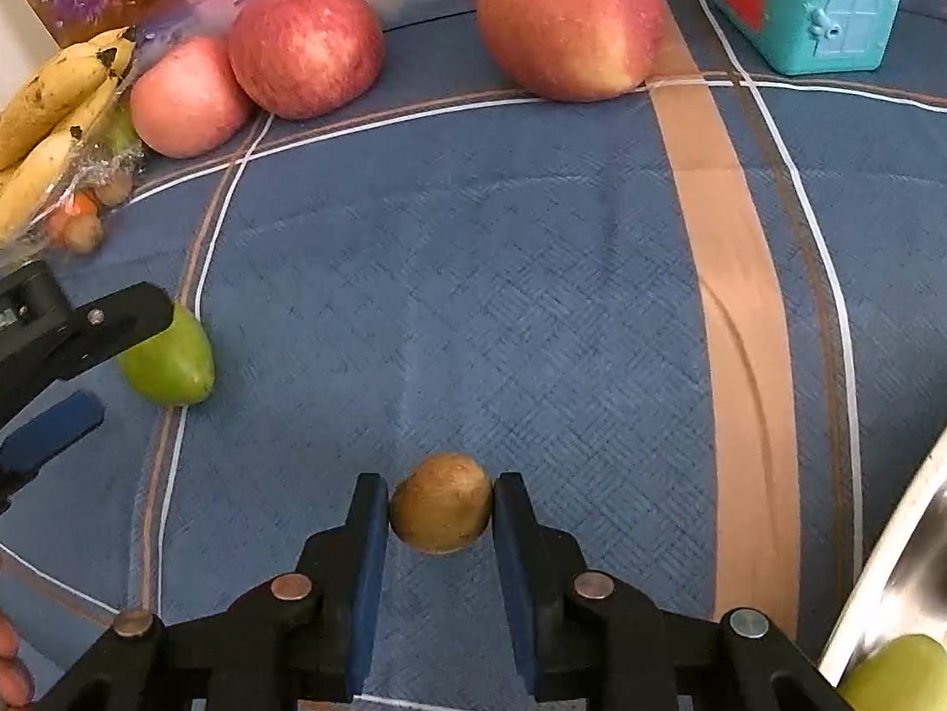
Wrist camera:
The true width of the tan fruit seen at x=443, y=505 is twenty-five millimetres.
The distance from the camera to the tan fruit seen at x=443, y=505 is one hundred thirteen millimetres.
